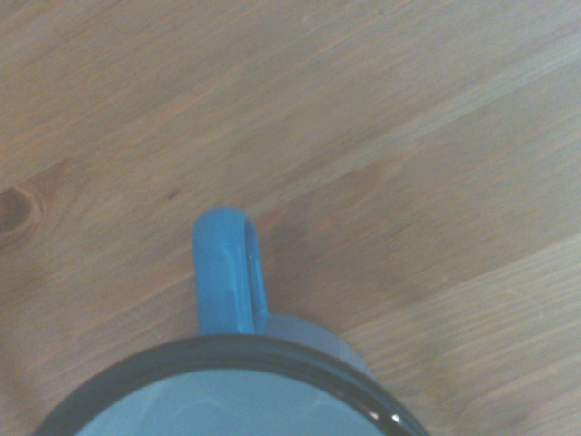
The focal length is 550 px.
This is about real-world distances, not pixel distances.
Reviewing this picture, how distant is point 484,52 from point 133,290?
0.136m

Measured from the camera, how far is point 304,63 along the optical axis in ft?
0.577

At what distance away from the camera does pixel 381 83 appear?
0.173 meters

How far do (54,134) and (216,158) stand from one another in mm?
57

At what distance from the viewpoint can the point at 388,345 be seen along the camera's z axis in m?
0.176

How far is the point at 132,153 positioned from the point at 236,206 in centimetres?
4.0

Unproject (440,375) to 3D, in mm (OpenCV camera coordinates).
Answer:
(47, 50, 174)

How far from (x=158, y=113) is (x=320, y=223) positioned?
0.065 m

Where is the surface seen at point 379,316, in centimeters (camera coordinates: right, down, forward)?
(2.8, 3.2, 17.7)

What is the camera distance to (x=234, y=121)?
0.591ft

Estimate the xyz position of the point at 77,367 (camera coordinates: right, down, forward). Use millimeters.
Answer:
(-74, 52, 193)

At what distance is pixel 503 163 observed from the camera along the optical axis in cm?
16.9

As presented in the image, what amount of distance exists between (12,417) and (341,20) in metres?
0.177

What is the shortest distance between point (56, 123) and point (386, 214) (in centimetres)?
11.5

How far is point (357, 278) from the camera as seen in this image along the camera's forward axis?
177 mm

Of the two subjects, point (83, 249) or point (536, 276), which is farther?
point (83, 249)

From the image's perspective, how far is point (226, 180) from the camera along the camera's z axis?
182 millimetres

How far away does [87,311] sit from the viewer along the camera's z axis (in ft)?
0.627

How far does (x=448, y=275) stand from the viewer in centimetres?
17.3
